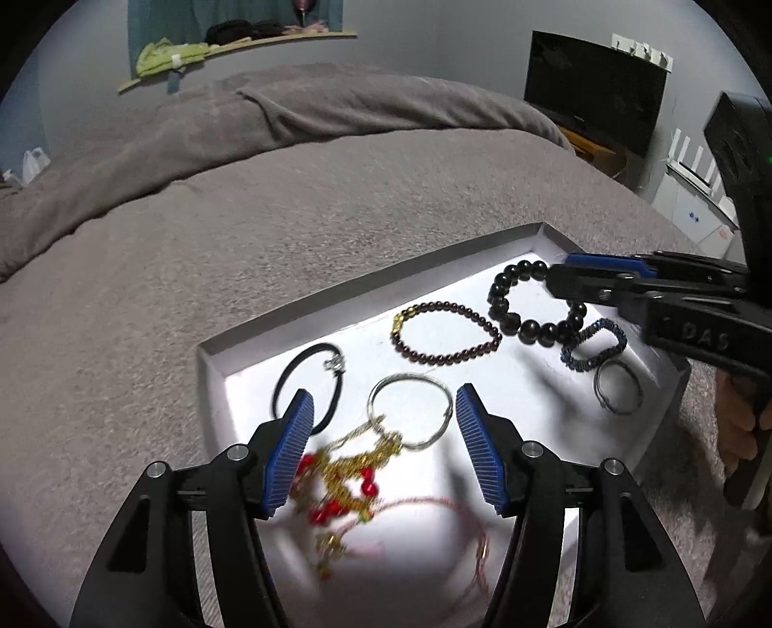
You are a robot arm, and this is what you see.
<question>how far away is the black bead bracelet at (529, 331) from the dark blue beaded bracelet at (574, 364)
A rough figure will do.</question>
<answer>Around 4 centimeters, point to point.</answer>
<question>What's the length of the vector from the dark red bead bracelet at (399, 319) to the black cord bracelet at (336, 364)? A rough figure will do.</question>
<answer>Just about 5 centimeters.</answer>
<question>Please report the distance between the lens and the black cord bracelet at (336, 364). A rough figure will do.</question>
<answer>Around 18 centimeters.</answer>
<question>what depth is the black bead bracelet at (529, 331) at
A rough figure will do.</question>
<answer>It's about 19 centimeters away.</answer>
